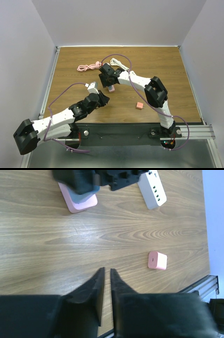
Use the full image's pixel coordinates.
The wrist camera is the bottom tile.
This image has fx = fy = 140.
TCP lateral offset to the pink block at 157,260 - 4.4 inches to the right.
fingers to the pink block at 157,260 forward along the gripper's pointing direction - 4.5 inches.
